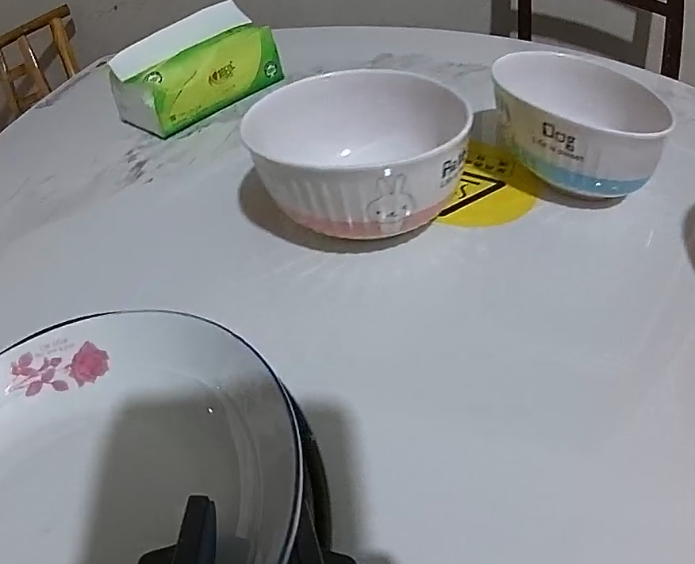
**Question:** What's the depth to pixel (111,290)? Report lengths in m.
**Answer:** Roughly 0.253 m from the viewpoint.

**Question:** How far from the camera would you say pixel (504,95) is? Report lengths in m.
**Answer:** Maybe 0.248 m.

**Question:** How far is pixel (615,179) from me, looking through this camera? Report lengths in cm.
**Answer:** It's roughly 23.5 cm from the lens.

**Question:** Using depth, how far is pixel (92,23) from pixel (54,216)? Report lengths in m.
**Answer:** Approximately 1.212 m.

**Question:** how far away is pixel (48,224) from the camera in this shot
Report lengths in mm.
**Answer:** Somewhere near 319 mm.

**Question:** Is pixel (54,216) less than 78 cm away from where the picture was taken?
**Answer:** yes

